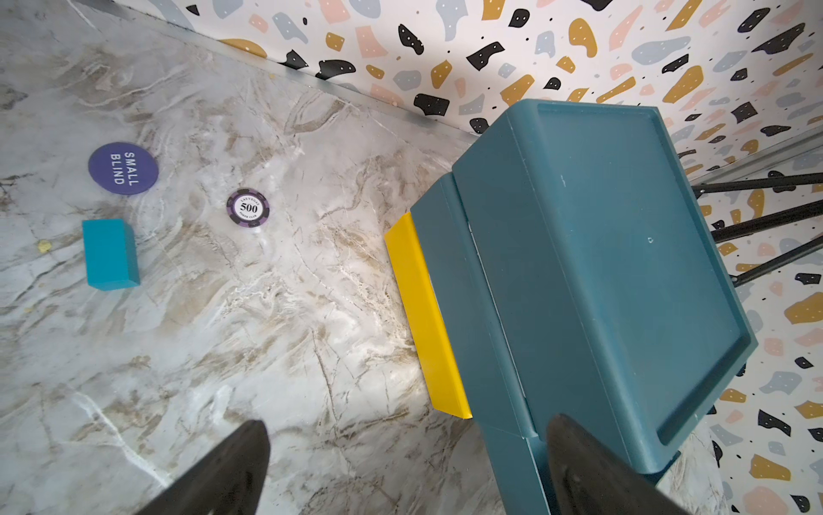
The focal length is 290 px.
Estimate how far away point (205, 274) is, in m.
0.276
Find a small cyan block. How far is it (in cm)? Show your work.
Pixel: (112, 272)
Endpoints: (107, 220), (114, 289)
Size in pixels = √((114 − 107)² + (289 − 220)²) = 69 px
True size ≈ 5.4 cm
Depth = focal length × true size / size in pixels = 290 × 5.4 / 69 = 22.7 cm
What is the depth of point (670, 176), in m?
0.238
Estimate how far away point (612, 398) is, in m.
0.152
